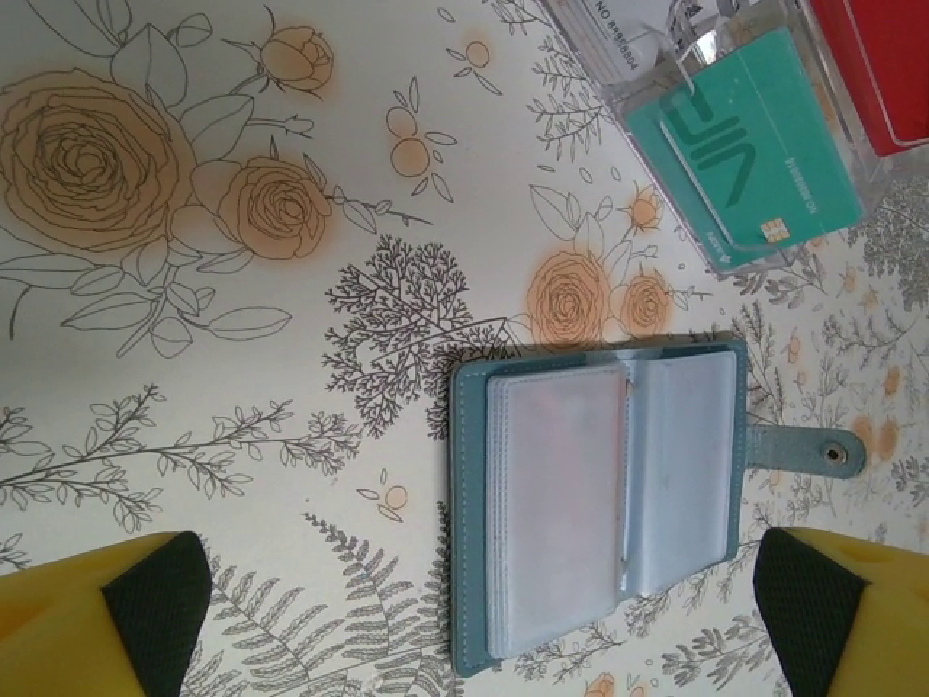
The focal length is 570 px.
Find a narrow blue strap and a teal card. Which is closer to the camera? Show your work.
Narrow blue strap: pixel (804, 450), depth ≈ 25.1 cm
Teal card: pixel (746, 137), depth ≈ 20.2 cm
Compare the depths: 20.2 < 25.1
Closer to the camera: teal card
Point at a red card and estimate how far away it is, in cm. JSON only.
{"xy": [881, 29], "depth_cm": 18.9}
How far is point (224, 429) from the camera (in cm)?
14.4
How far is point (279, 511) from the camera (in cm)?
15.4
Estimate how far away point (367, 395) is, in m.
0.166
